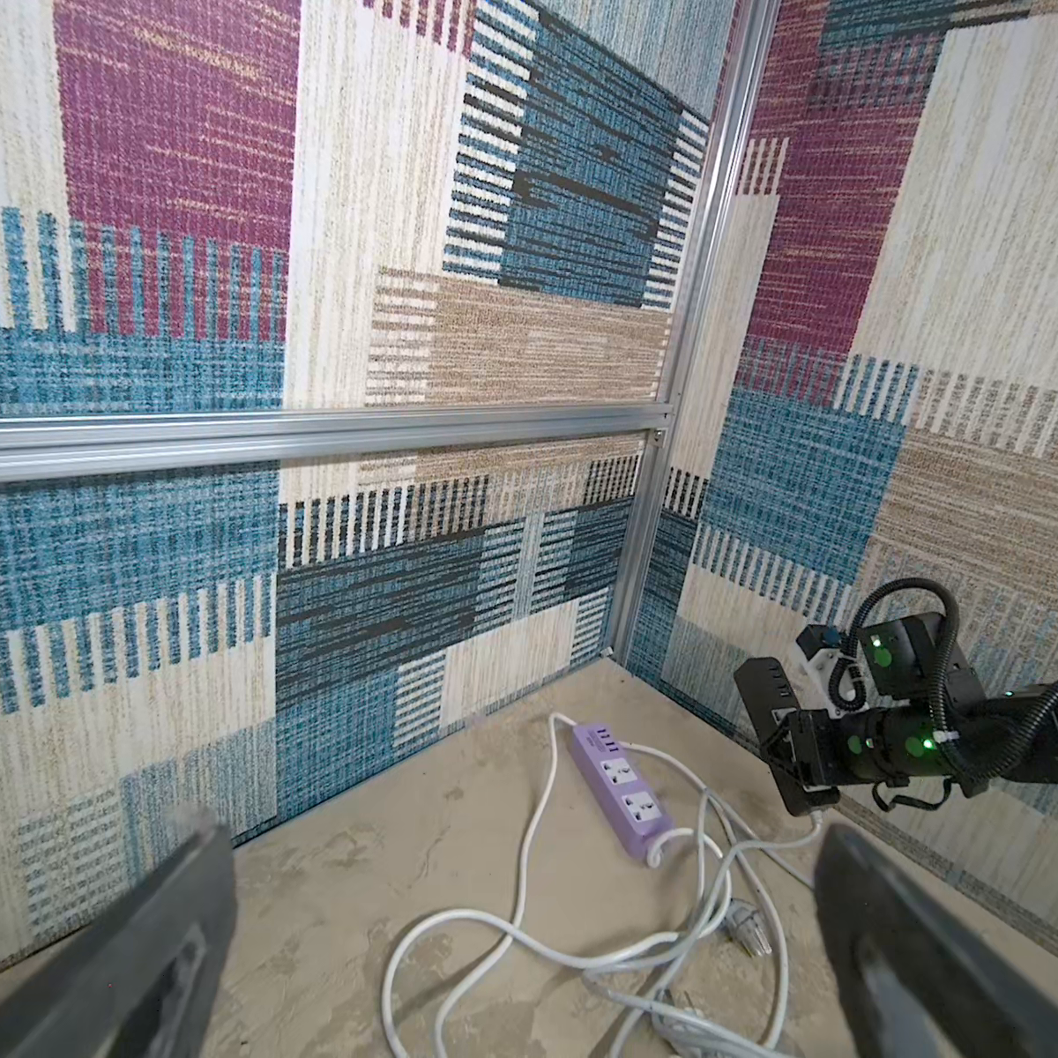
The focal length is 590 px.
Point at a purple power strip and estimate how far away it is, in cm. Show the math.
Pixel: (636, 813)
Endpoints: (575, 725), (650, 838)
Size in the image = sqrt((650 - 575)**2 + (838 - 725)**2) = 136 px
Physical size ~ 15.5 cm
Depth = focal length * physical size / size in the image = 590 * 15.5 / 136 = 67.2 cm
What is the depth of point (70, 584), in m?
0.394
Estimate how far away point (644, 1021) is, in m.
0.474
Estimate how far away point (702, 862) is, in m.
0.606
